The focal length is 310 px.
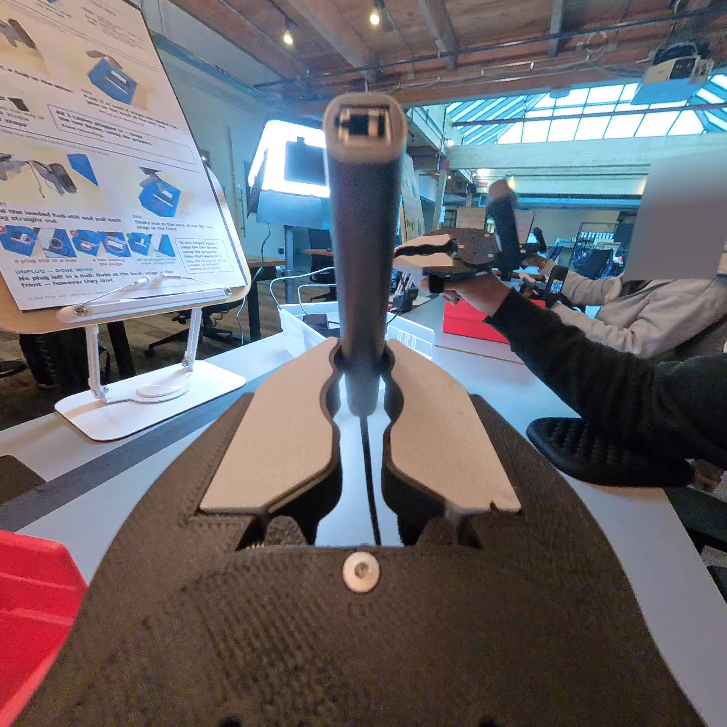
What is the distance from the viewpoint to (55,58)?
14.38 inches

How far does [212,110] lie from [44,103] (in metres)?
5.725

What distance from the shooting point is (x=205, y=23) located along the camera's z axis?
3582 millimetres

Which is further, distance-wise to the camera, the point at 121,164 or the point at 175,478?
the point at 121,164

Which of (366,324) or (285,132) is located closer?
(366,324)

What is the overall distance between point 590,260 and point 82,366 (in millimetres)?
3901

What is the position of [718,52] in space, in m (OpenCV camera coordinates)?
(3.738, -3.279, 3.215)

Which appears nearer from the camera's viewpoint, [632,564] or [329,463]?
[329,463]

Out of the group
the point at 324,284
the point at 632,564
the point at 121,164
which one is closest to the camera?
the point at 632,564

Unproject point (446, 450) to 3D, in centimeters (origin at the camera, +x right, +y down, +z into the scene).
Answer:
(2.1, 2.2, 7.6)

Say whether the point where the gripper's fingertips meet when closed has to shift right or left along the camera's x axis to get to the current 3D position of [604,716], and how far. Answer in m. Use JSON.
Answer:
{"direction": "right", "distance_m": 0.030}

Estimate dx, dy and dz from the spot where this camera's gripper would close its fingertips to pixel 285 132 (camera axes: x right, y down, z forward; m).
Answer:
(-0.131, -0.379, 0.368)

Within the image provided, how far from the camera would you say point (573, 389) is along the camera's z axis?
1.444 ft

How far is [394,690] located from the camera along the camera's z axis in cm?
3.9

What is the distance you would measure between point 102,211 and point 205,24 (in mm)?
5196

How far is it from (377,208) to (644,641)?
3.44 inches

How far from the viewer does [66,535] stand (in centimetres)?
26.8

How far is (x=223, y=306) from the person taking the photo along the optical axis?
2.285m

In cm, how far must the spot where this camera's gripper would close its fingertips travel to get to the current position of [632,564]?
33.9

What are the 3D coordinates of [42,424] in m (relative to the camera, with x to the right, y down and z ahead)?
(-0.427, 0.081, 0.406)

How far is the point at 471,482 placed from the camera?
0.068 meters

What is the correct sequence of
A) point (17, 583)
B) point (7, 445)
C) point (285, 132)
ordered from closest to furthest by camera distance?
point (17, 583) → point (7, 445) → point (285, 132)

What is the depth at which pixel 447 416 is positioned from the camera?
0.087m

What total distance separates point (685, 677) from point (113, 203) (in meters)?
0.701

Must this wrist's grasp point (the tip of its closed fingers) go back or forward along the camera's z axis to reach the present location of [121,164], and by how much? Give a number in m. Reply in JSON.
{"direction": "forward", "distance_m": 0.257}

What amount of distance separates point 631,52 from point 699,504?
5.487 metres

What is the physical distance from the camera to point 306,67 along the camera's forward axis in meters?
4.641
